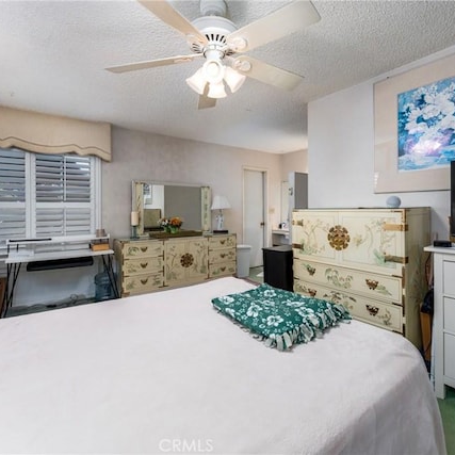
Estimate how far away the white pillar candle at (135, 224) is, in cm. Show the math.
Edges: (135, 210), (135, 237)
Physical span ≈ 40.6 cm
Apparent span = 237 - 210 = 27 px
Focal length ≈ 280 px
Depth = focal length × physical span / apparent span = 280 × 40.6 / 27 = 421.0 cm
